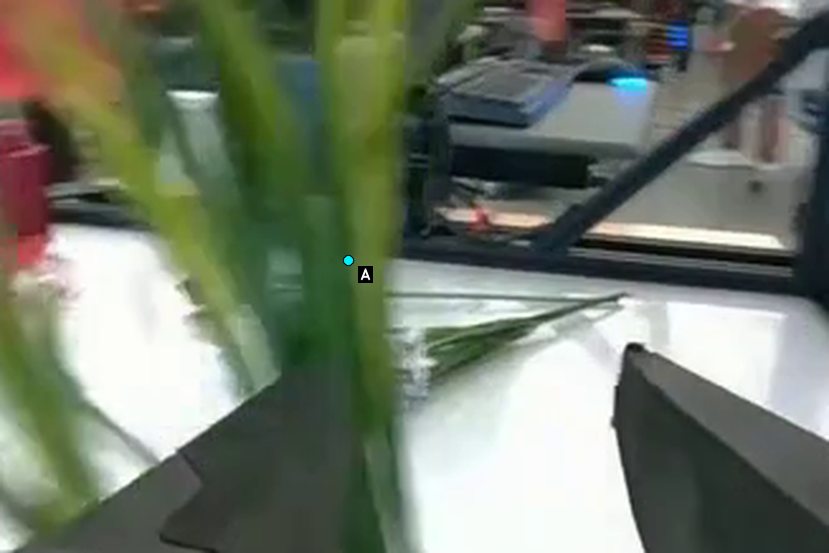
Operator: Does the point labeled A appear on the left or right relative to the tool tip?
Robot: left
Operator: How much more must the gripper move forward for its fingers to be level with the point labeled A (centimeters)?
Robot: 0.7
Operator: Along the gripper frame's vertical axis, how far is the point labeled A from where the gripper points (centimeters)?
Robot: 1.5 up
